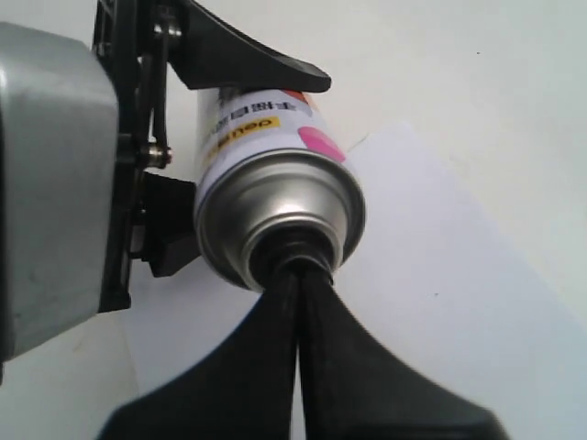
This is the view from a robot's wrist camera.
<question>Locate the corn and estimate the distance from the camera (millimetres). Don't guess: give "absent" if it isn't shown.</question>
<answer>absent</answer>
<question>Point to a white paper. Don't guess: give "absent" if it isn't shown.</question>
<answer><439, 274></answer>
